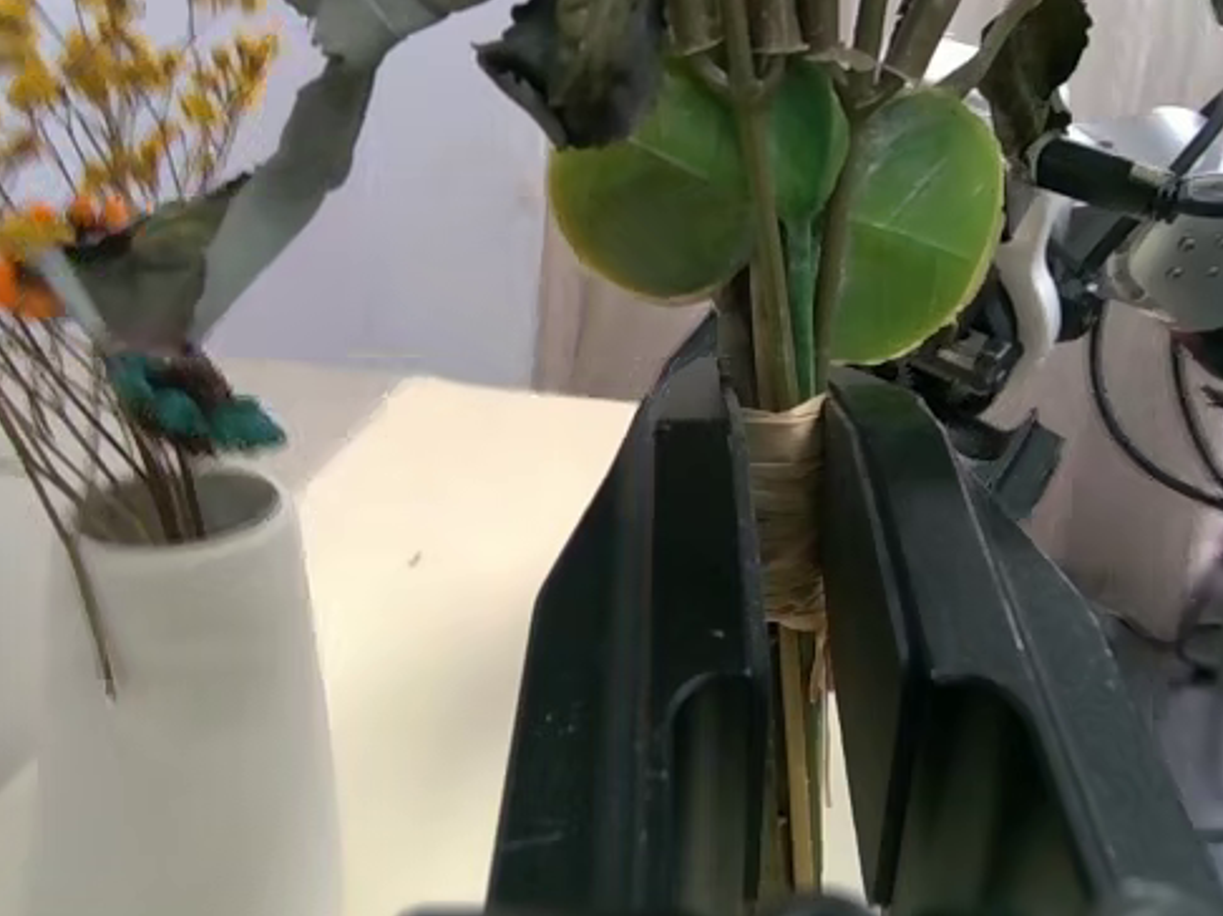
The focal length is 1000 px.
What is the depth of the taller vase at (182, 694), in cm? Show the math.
Actual size ≈ 7.0 cm
Endpoints: (46, 694), (323, 694)
Size in the image = 323 - 46 = 277 px
Distance = focal length · actual size / size in the image = 1000 · 7.0 / 277 = 25.3 cm
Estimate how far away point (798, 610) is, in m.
0.09
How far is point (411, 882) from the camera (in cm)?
32.0
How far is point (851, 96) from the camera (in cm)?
8.8
